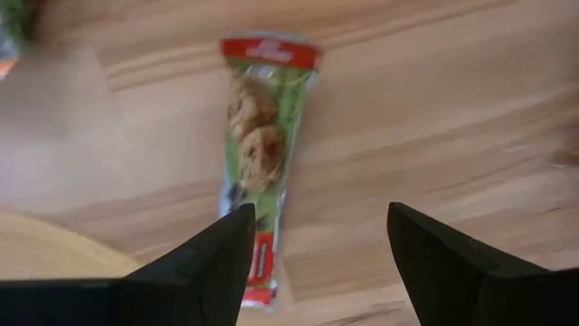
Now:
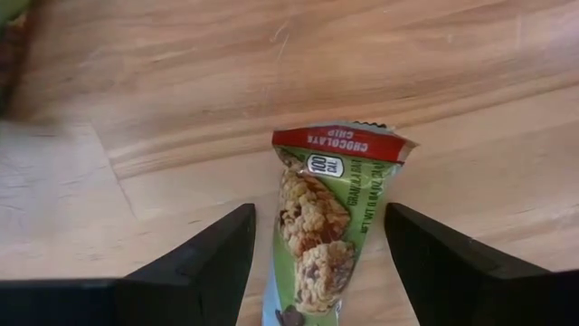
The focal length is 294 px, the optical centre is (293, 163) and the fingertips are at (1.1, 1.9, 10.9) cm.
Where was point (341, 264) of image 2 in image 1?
[274, 148]
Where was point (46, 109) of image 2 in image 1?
[60, 35]
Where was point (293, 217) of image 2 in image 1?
[237, 110]
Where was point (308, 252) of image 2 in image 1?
[247, 137]
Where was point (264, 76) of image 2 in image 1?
[223, 6]
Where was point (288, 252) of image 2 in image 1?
[233, 140]
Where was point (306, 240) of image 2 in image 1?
[245, 127]
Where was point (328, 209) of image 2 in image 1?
[261, 102]
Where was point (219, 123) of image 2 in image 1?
[189, 44]
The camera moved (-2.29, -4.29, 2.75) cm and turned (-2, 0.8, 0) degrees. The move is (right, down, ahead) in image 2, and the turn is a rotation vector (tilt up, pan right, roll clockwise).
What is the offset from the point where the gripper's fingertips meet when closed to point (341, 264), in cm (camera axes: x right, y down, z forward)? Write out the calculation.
In image 1: (274, 148)
Lens distortion: small
With the camera's turn undone = (274, 148) rotated by (2, -0.8, 0) degrees = (270, 138)
Disparity in y = 138 - 264 = -126 px
Pixels from centre = 138 - 163 = -25 px
Depth = (focal length · move down - pixels from centre · move ahead) / disparity = (294 · (-4.29) - (-25) · 2.75) / (-126) = (-1261.26 - (-68.75)) / (-126) = -1192.51 / (-126) = 9.5 cm
Right of the camera = (x - centre x) · depth / focal length = (341 - 293) · 9.5 / 294 = 1.6 cm
Down from the camera = (y - centre y) · depth / focal length = (264 - 163) · 9.5 / 294 = 3.3 cm
Offset = (right, down, depth) - fingertips = (1.6, 3.3, 9.5) - (1.1, 1.9, 10.9) = (0.5, 1.4, -1.4) cm
Between the fingers? yes
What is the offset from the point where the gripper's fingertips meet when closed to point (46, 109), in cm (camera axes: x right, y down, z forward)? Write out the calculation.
In image 1: (60, 35)
Lens distortion: small
With the camera's turn undone = (60, 35) rotated by (2, -0.8, 0) degrees = (49, 21)
Disparity in y = 21 - 109 = -88 px
Pixels from centre = 21 - 163 = -142 px
Depth = (focal length · move down - pixels from centre · move ahead) / disparity = (294 · (-4.29) - (-142) · 2.75) / (-88) = (-1261.26 - (-390.5)) / (-88) = -870.76 / (-88) = 9.9 cm
Right of the camera = (x - centre x) · depth / focal length = (46 - 293) · 9.9 / 294 = -8.3 cm
Down from the camera = (y - centre y) · depth / focal length = (109 - 163) · 9.9 / 294 = -1.8 cm
Offset = (right, down, depth) - fingertips = (-8.3, -1.8, 9.9) - (1.1, 1.9, 10.9) = (-9.4, -3.7, -1.0) cm
Between the fingers? no
